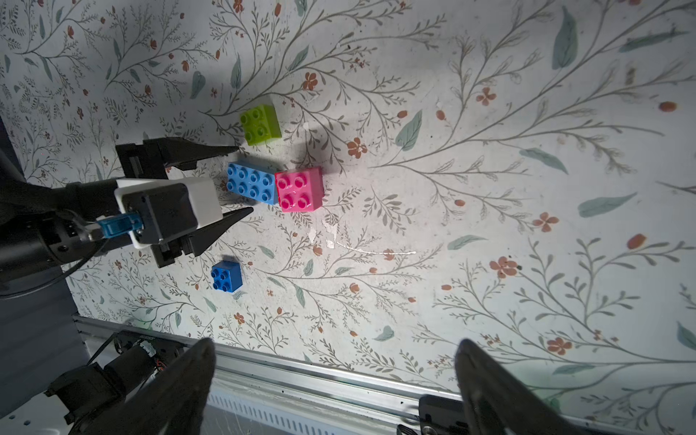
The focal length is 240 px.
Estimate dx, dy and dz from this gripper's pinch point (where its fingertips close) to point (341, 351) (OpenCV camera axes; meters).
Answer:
(0.003, 0.111, 0.209)

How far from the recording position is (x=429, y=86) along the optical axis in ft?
0.659

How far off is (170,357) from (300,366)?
0.282m

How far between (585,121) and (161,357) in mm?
663

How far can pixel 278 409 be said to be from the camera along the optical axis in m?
0.378

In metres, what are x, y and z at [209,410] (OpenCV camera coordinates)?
(-0.241, 0.347, 0.458)

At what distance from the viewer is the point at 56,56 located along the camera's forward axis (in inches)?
14.83

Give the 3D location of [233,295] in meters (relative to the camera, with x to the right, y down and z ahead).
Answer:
(-0.152, 0.113, 0.356)

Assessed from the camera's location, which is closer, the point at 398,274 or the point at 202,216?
the point at 202,216

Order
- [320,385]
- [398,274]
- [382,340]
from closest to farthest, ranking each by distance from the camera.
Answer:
[398,274], [382,340], [320,385]

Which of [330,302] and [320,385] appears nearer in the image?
[330,302]

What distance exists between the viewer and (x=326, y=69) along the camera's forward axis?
0.229 meters

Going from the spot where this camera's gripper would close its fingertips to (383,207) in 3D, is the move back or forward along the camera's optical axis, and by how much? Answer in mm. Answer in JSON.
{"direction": "forward", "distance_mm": 145}

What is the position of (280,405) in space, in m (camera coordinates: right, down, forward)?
(-0.088, 0.277, 0.374)

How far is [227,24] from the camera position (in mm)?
256

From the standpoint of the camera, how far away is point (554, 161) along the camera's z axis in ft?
0.598

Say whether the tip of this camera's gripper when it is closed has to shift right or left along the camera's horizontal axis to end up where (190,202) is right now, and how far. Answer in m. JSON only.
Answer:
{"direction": "left", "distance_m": 0.105}

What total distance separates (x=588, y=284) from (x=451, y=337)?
0.119 meters

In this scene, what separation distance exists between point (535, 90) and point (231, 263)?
364mm

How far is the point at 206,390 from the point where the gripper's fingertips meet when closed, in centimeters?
5.1

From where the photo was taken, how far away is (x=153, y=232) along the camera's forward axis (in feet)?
0.542

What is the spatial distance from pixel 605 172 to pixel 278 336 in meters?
0.372

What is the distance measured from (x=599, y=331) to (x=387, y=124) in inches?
9.28

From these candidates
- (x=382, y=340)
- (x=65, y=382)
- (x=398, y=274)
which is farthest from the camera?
(x=65, y=382)

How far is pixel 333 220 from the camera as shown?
26.5cm

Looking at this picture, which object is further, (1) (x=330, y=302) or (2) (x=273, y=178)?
(1) (x=330, y=302)

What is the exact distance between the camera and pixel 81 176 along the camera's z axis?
43.2 cm
